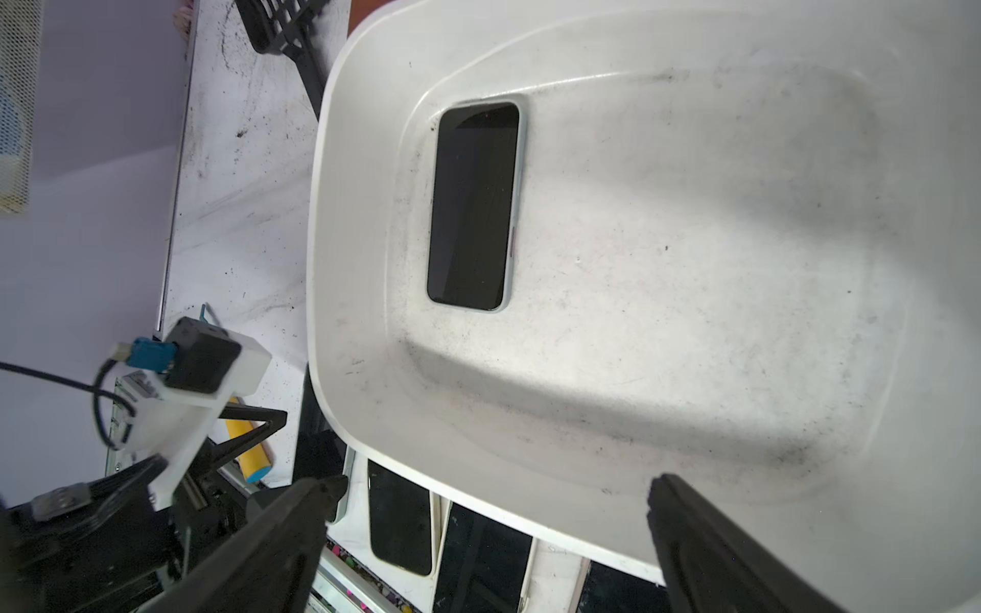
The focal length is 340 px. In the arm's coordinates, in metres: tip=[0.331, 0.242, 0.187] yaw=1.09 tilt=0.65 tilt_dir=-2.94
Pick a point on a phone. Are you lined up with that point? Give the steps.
Phone: pixel (482, 131)
Where the gripper would land if lowered vertically: (587, 383)
Offset right in the image ≈ -0.078 m
Offset up in the image ≈ 0.179 m
Image right, in the arm's axes = (cos(yaw), sin(yaw)) = (cos(1.09), sin(1.09)) = (0.462, 0.887)
Image up, in the arm's axes = (-sin(yaw), cos(yaw)) = (-0.887, 0.462)
Move = offset right × image right + offset up × image up = -0.078 × (0.462, 0.887) + 0.179 × (-0.887, 0.462) = (-0.195, 0.014) m
Target = tip + move = (0.331, 0.242) + (-0.195, 0.014) = (0.136, 0.256) m
Distance to move = √((-0.195)² + 0.014²) = 0.196 m
Lined up (within 0.02 m)? 0.196 ≥ 0.02, so no
